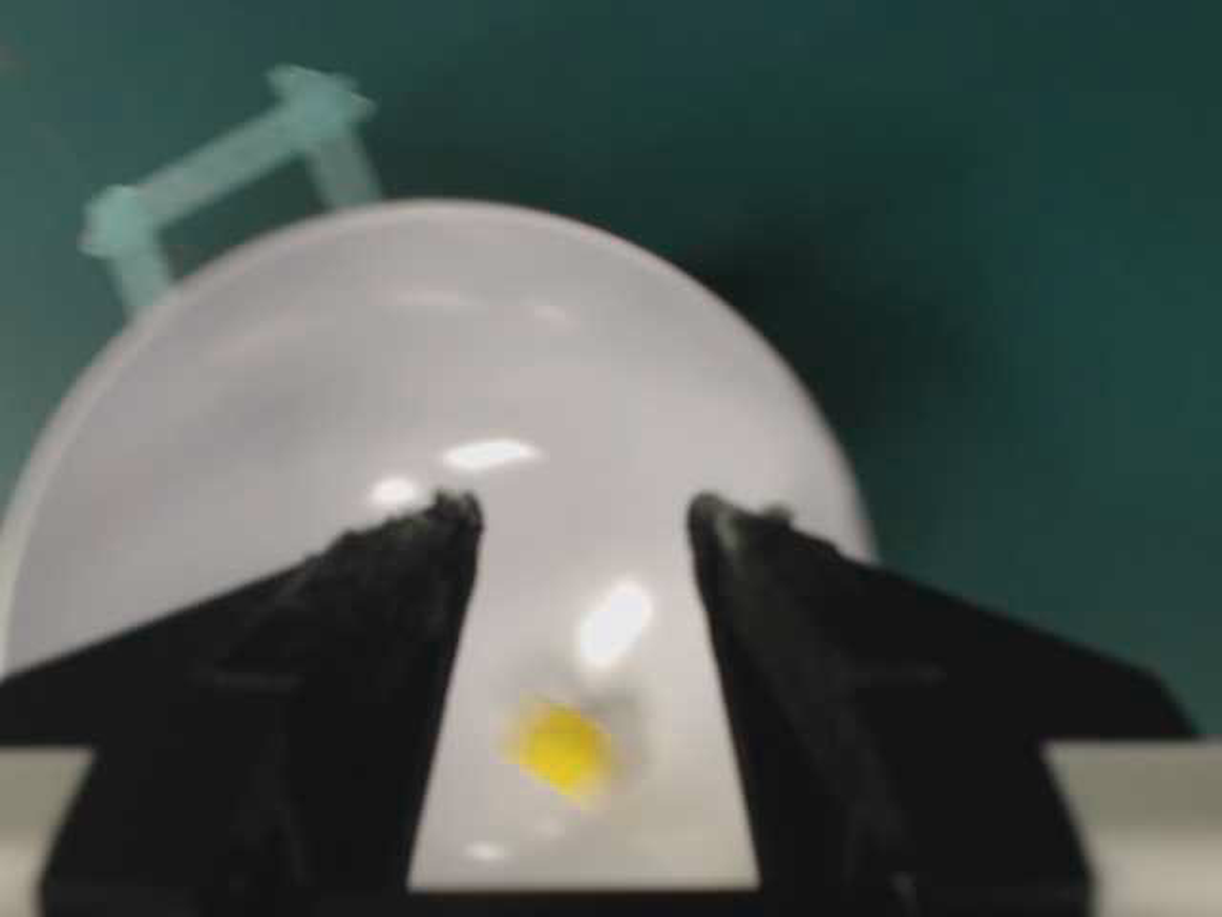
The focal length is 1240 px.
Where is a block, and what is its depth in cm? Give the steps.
Pixel: (558, 747)
Endpoints: (518, 724), (616, 777)
Size in the image = sqrt((616 - 518)**2 + (777 - 724)**2) = 111 px
Physical size ~ 2.4 cm
Depth = focal length * physical size / size in the image = 1240 * 2.4 / 111 = 26.8 cm
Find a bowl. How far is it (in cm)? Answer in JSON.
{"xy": [289, 383], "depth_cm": 25.1}
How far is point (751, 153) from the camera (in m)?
0.27
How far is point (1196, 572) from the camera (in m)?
0.25
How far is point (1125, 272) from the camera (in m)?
0.26
